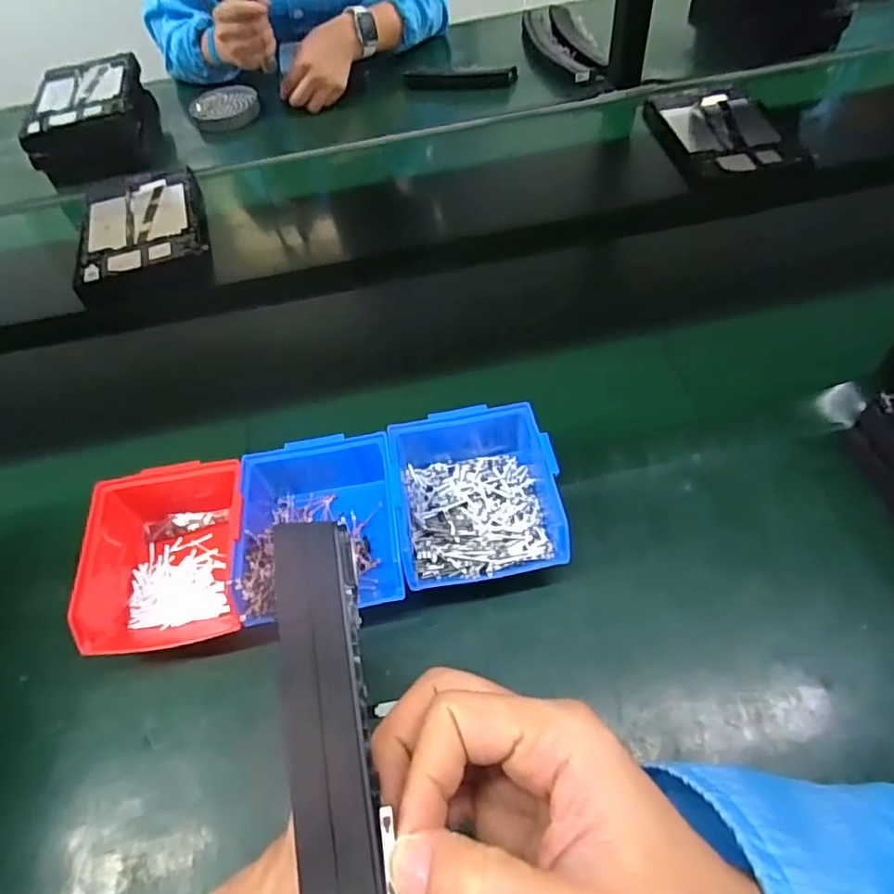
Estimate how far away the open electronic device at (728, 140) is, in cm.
83.4
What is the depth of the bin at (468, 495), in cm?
47.8
